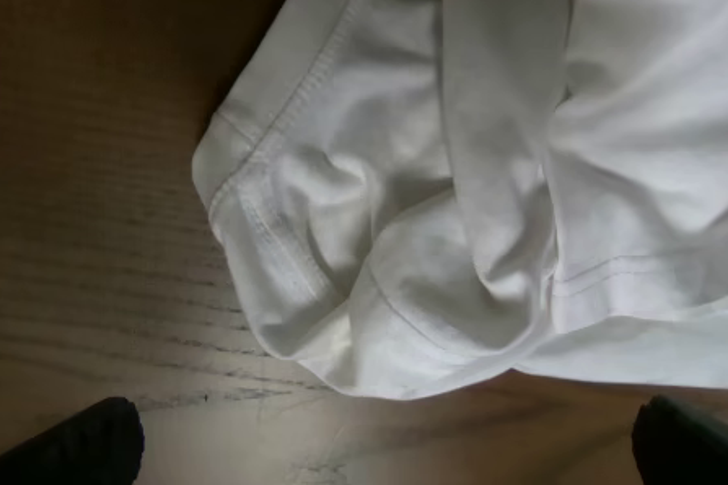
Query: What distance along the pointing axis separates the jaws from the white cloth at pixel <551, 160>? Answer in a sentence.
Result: Measured along the approach axis, the fingertips are short of the white cloth at pixel <551, 160> by 10.2 centimeters.
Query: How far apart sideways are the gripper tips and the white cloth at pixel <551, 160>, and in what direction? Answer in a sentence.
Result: Relative to the jaws, the side-to-side position of the white cloth at pixel <551, 160> is 5.5 centimeters right.
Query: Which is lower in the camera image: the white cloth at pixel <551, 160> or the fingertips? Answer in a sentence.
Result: In the camera image, the fingertips appear lower than the white cloth at pixel <551, 160>.
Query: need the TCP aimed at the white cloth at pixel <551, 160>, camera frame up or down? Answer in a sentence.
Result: For pointing at the white cloth at pixel <551, 160>, the required shift in the wrist image is up.
